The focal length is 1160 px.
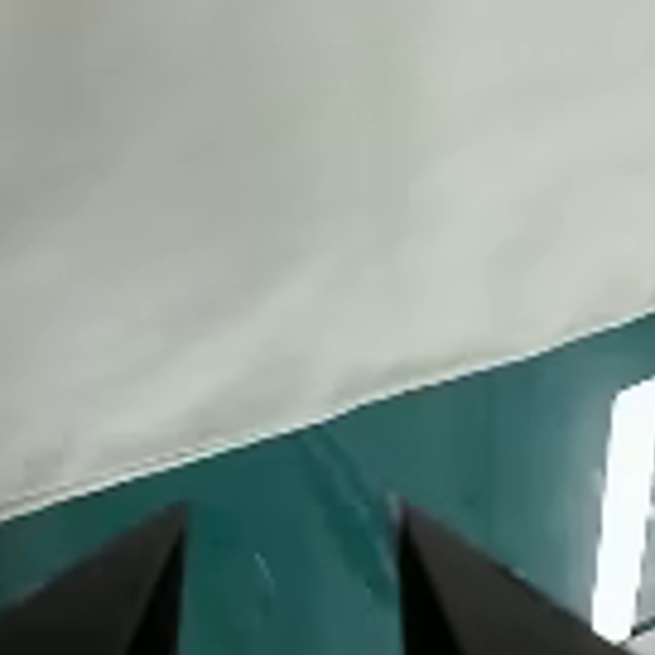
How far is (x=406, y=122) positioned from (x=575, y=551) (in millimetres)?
140

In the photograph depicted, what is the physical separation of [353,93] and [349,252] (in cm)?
3.3

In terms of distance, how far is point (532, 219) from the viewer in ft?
0.848

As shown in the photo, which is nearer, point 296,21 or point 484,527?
point 296,21

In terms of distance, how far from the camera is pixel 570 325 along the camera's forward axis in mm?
277

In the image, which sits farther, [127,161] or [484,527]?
[484,527]

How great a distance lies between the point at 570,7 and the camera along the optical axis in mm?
241

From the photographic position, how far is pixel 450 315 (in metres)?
0.259

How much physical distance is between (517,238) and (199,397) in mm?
79

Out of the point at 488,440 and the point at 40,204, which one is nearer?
the point at 40,204

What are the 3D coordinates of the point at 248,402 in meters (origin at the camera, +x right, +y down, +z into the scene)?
(-0.017, 0.016, 0.242)

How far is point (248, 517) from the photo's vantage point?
258 millimetres

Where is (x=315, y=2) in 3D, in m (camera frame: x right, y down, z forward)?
(-0.002, -0.060, 0.214)

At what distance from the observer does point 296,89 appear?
0.719 feet

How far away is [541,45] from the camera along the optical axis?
0.793 ft

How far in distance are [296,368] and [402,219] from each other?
0.038 m

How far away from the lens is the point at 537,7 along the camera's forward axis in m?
0.237

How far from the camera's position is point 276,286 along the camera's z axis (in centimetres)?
23.4

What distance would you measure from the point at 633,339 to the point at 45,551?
15.2 cm

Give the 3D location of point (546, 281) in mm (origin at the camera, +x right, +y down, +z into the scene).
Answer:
(50, -10, 268)

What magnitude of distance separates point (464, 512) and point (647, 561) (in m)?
0.073
